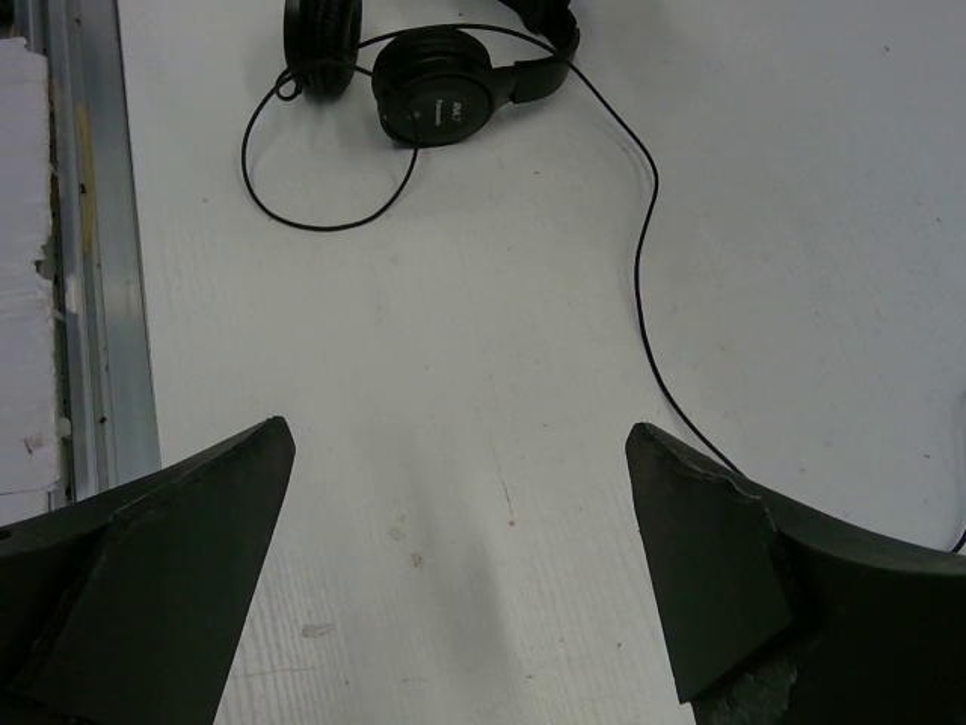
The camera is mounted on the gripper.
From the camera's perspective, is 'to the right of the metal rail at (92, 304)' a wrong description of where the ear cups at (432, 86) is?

no

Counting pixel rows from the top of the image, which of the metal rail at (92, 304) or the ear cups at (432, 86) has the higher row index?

the metal rail

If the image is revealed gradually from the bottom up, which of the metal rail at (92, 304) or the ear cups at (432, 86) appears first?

the metal rail

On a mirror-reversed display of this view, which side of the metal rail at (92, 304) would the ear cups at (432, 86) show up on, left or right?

left

